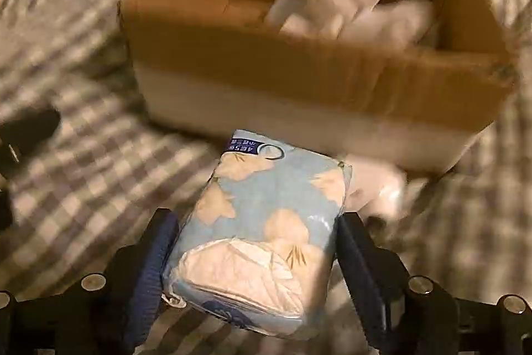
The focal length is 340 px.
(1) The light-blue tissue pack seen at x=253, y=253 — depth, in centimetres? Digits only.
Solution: 9.3
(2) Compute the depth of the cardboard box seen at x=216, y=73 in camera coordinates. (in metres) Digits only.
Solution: 0.174
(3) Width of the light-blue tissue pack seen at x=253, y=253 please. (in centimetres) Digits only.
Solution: 4.7
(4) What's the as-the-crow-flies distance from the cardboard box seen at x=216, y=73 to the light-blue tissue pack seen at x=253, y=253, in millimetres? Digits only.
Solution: 105
